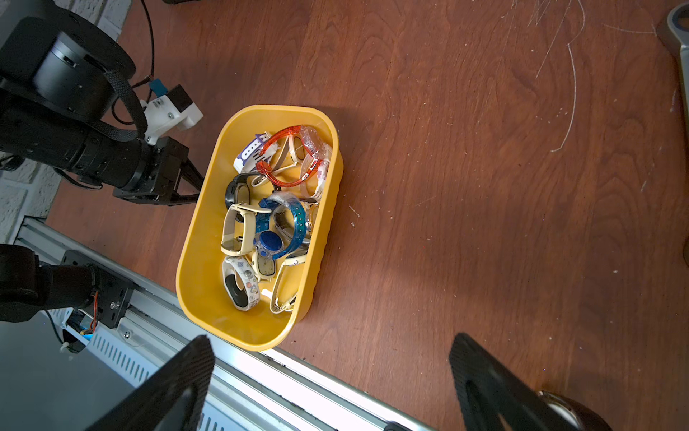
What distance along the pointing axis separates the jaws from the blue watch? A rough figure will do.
19cm

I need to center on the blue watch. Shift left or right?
Left

